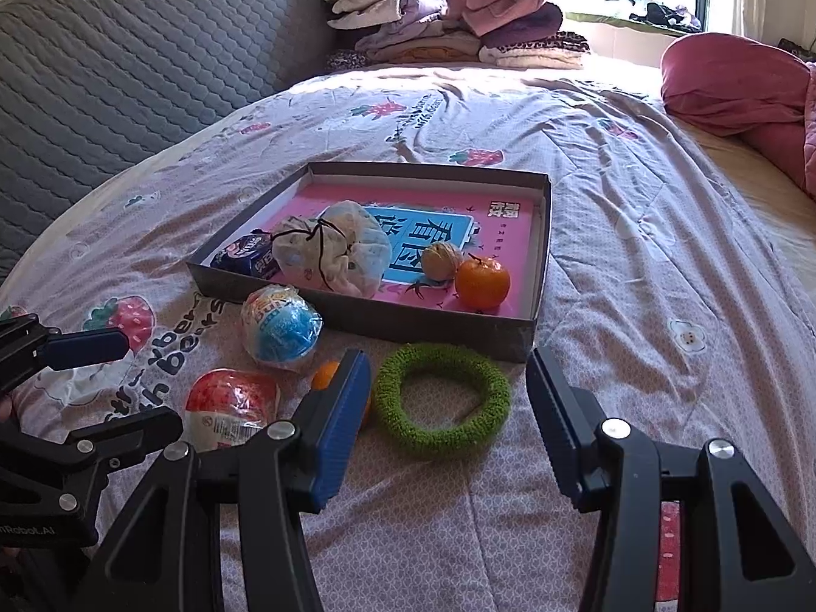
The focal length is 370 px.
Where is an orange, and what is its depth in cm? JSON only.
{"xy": [483, 281], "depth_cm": 24.9}
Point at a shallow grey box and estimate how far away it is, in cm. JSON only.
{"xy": [497, 336], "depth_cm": 22.2}
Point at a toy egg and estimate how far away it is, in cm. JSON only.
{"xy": [280, 325], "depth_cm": 19.7}
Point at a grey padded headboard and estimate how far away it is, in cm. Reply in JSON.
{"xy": [230, 17], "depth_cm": 79.9}
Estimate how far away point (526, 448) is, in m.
0.180
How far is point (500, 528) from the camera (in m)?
0.146
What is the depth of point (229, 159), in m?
0.548
